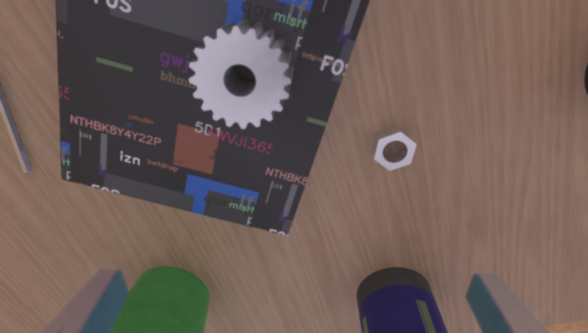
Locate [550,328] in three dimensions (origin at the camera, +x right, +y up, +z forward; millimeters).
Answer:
(865, -546, 1206)

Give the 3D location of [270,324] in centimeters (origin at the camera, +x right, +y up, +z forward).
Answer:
(-1.7, -11.6, 26.2)

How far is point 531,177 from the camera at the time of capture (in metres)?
0.197

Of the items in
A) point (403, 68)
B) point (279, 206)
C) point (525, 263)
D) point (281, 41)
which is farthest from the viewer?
point (525, 263)

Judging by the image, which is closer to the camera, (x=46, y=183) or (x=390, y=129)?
(x=390, y=129)

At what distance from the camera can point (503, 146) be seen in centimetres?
18.9

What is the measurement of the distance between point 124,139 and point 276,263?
12.0 cm

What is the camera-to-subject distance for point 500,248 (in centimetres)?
22.1

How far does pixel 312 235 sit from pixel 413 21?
0.432ft

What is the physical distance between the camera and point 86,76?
16.4 centimetres

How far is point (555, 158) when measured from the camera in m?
0.192

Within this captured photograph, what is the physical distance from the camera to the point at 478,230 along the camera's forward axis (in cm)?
21.6

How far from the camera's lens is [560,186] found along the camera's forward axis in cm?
19.9

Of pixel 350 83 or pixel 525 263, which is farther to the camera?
pixel 525 263

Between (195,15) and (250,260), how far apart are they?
151 mm

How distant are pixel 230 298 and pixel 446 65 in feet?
0.658

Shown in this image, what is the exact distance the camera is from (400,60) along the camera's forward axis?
0.171m
